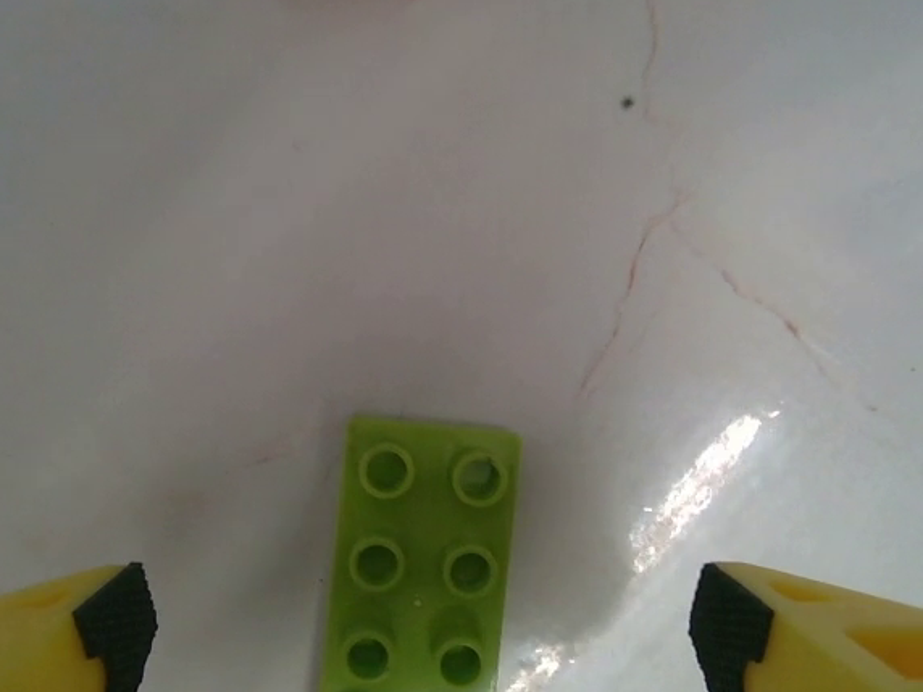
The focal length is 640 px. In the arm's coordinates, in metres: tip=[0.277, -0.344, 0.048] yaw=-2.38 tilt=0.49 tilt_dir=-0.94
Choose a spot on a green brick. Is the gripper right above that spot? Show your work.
Green brick: at (430, 489)
Where the gripper would land: (411, 562)
Gap right in the image ≈ 0.004 m
Gap up in the image ≈ 0.013 m
Image right, in the arm's axes = (cos(yaw), sin(yaw)) = (cos(-2.38), sin(-2.38)) = (-0.724, -0.690)
Image up, in the arm's axes = (-sin(yaw), cos(yaw)) = (0.690, -0.724)
Move = gap right × image right + gap up × image up = 0.004 × (-0.724, -0.690) + 0.013 × (0.690, -0.724) = (0.006, -0.012) m
Target = tip + move = (0.277, -0.344) + (0.006, -0.012) = (0.283, -0.356) m
Distance to move = √(0.006² + (-0.012)²) = 0.013 m
Lined up (within 0.02 m)? 0.013 < 0.02, so yes
